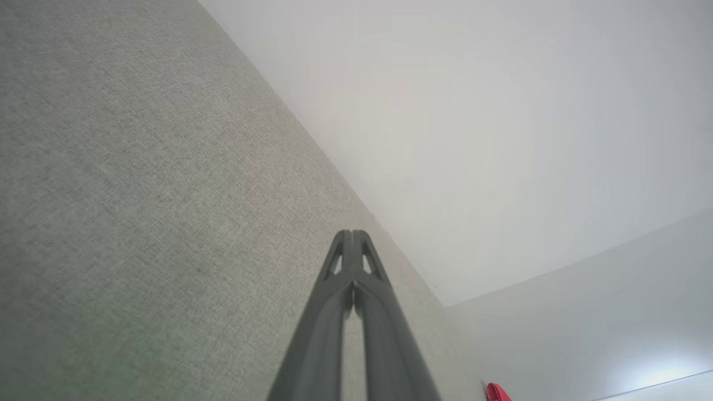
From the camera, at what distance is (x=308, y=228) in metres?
0.282

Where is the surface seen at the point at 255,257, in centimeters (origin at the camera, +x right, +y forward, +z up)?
(-7.5, 20.9, -5.1)

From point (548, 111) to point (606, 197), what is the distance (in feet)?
0.914

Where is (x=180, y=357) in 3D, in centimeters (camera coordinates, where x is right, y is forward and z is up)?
(-9.4, 14.3, -9.0)

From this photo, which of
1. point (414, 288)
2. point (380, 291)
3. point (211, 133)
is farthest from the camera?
point (414, 288)

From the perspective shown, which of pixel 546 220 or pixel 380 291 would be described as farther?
pixel 546 220

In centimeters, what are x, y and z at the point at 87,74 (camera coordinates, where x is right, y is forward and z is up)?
(-17.8, 17.4, 7.8)

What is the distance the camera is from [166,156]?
19.2cm

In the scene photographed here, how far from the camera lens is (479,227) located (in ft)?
2.307

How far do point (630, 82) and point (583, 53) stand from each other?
0.114m

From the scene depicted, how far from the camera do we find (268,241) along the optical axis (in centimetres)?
22.7

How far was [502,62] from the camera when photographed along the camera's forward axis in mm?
496

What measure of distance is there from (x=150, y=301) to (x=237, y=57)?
13.17 inches

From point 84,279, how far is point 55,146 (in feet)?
0.246

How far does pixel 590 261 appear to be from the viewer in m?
0.703

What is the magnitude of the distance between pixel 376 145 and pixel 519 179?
33.6cm

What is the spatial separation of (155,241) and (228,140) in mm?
122

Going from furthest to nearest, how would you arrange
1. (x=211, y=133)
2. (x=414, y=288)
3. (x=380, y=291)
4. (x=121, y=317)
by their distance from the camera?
(x=414, y=288), (x=211, y=133), (x=121, y=317), (x=380, y=291)

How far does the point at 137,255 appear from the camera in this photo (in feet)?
0.486

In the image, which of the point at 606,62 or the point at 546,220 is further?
the point at 546,220

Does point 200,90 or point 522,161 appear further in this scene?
point 522,161

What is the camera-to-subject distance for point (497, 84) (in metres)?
0.517

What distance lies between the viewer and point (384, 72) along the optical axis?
0.538 meters
